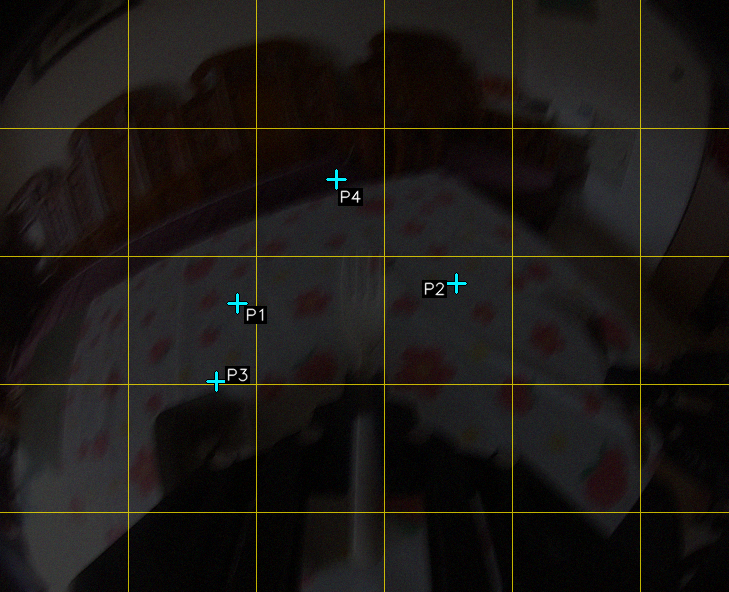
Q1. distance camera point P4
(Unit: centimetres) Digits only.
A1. 93.0

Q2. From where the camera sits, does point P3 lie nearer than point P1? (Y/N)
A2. Y

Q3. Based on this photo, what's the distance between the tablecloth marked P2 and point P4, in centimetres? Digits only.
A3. 72.4

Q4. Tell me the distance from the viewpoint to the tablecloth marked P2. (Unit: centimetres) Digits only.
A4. 40.1

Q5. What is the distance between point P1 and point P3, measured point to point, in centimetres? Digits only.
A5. 13.6

